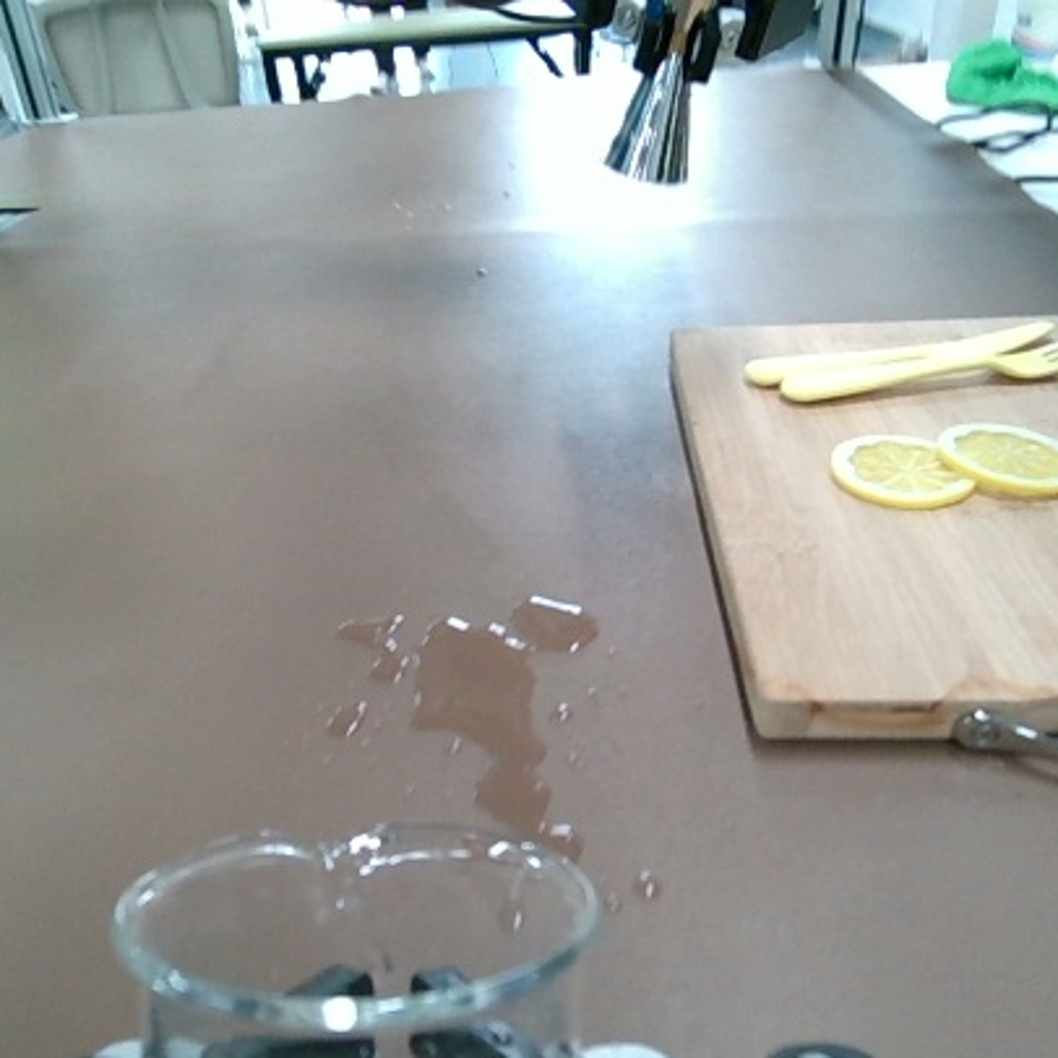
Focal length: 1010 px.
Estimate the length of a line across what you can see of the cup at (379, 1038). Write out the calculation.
Real size ≈ 5.4 cm
Edges: (144, 1038), (574, 1038)
Size in pixels = 574 - 144 = 430 px
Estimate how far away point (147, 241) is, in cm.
90.3
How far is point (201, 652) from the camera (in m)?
0.387
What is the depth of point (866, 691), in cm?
31.2
